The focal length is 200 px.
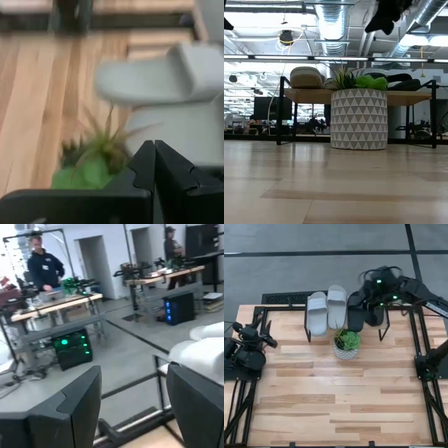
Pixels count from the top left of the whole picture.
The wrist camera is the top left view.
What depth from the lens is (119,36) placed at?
24.65 inches

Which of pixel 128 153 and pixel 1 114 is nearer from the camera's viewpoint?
pixel 128 153

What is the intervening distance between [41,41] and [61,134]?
1.067 ft

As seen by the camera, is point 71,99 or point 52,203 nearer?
point 52,203

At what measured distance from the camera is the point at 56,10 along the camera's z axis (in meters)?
0.604

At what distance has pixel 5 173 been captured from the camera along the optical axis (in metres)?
0.433

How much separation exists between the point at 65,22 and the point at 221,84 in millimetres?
519

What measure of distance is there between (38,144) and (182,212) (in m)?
0.441

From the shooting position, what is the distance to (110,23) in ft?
2.110

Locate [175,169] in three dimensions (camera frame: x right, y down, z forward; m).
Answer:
(0.023, 0.021, 0.070)

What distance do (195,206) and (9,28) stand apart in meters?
0.739

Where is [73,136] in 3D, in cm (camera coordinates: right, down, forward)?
(-8.6, 5.5, 46.5)

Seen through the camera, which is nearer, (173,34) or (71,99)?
(71,99)

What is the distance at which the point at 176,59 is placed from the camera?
0.324 m

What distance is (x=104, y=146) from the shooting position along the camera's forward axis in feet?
0.896

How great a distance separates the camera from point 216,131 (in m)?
0.254

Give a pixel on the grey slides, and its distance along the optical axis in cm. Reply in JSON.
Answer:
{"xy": [214, 118], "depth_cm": 26.3}

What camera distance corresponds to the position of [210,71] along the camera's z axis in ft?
0.883
